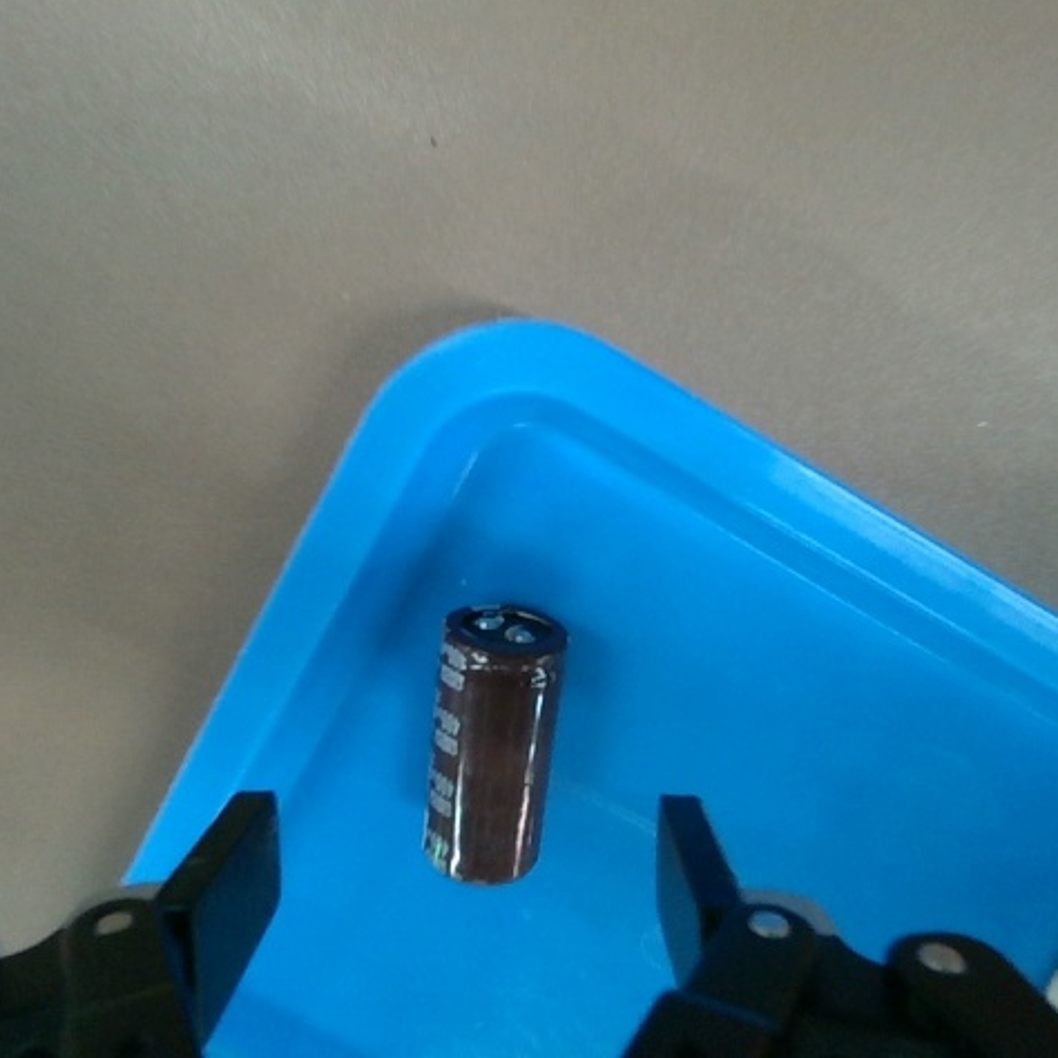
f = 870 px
the dark brown capacitor aperture needed ... 0.027 metres
the dark brown capacitor max extent ... 0.067 metres
